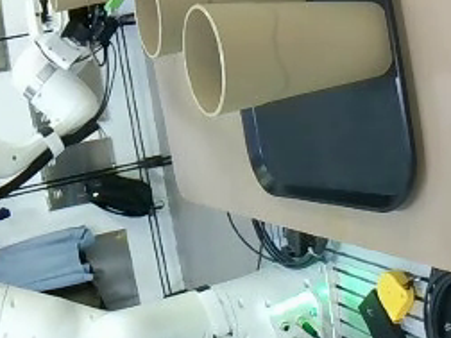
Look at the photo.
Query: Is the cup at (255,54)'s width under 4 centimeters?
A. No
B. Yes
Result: A. No
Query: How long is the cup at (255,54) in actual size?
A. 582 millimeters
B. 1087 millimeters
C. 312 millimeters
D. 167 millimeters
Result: D. 167 millimeters
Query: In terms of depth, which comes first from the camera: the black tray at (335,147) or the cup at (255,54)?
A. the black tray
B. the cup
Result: B. the cup
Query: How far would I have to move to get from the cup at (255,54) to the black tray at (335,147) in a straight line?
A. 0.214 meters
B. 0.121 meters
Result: A. 0.214 meters
